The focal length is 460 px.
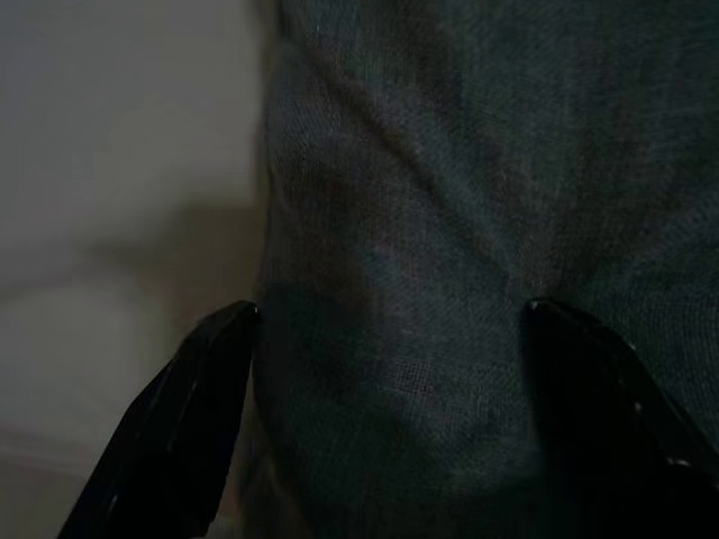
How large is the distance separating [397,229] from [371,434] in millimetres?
42

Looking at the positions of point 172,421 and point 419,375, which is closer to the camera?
point 172,421

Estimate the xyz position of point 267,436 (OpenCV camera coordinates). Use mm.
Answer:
(-20, 37, 100)

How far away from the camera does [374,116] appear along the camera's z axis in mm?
90

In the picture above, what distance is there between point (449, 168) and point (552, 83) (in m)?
0.024

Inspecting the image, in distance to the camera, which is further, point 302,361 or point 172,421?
point 302,361

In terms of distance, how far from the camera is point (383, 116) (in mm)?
89

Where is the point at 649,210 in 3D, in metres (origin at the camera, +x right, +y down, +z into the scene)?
(0.057, -0.011, 0.091)

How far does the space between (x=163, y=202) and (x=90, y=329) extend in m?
0.049

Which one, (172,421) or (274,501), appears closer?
(172,421)

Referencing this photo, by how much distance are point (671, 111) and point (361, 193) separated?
0.059m

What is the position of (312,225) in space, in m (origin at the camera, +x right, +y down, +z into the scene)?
(-0.011, -0.009, 0.101)

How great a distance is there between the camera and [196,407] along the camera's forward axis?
7.5cm

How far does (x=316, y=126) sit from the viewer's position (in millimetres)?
98

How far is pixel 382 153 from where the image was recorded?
0.302 feet

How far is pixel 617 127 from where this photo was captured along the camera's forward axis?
3.42 inches

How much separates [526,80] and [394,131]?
26 millimetres

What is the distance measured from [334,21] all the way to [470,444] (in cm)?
8.9

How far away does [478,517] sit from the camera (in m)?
0.091

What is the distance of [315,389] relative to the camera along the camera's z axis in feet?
0.321

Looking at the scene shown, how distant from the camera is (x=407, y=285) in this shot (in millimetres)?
96
